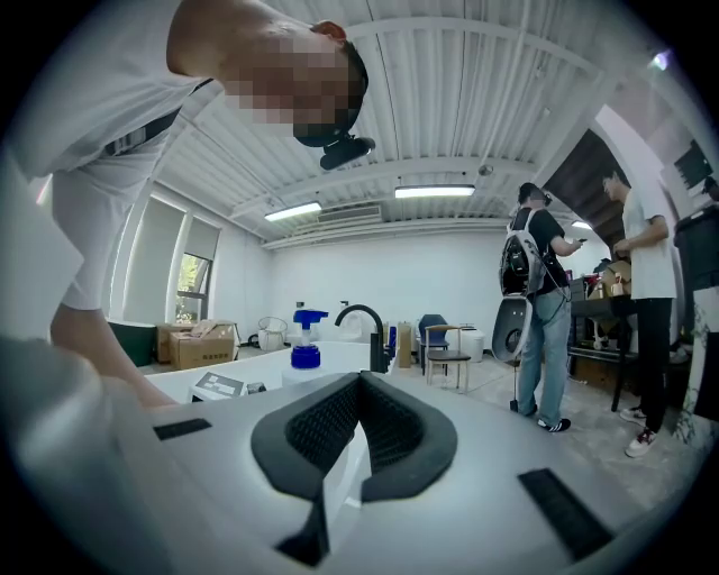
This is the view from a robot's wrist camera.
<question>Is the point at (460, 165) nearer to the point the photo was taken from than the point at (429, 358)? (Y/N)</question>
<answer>N</answer>
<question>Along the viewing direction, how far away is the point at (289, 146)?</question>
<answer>1.72m</answer>
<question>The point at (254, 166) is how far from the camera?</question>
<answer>1.95m</answer>
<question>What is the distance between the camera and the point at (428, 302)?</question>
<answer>3.15m</answer>
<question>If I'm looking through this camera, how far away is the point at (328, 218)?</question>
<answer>3.14m</answer>
